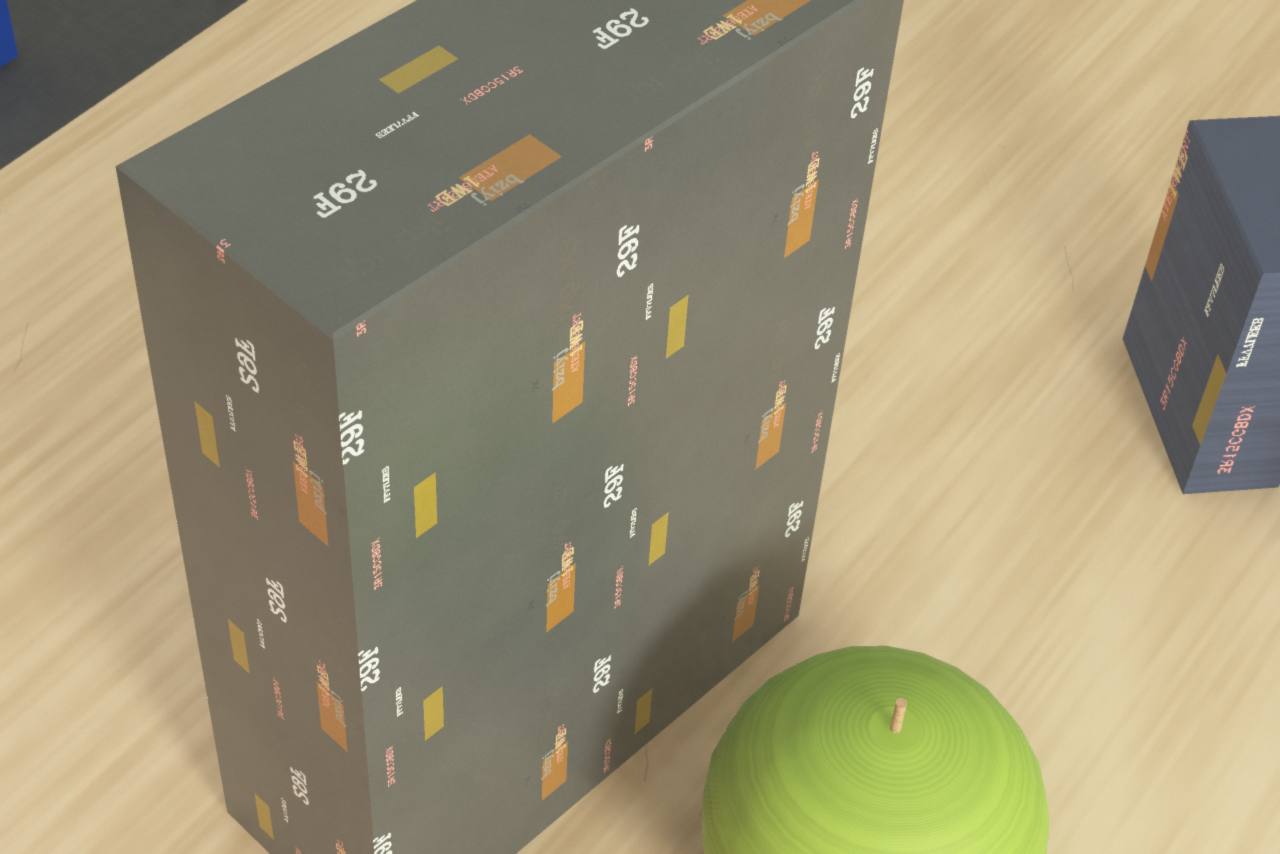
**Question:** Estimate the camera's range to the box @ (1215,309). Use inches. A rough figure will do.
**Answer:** approximately 24 in

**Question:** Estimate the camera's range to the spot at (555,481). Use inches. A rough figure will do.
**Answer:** approximately 18 in

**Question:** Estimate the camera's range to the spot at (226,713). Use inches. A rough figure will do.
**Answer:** approximately 20 in

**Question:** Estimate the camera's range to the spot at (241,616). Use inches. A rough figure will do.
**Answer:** approximately 19 in

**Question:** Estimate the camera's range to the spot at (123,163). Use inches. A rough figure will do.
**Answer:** approximately 15 in

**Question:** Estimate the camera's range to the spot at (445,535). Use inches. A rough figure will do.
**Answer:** approximately 17 in

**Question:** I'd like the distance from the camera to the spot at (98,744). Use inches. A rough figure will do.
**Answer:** approximately 22 in

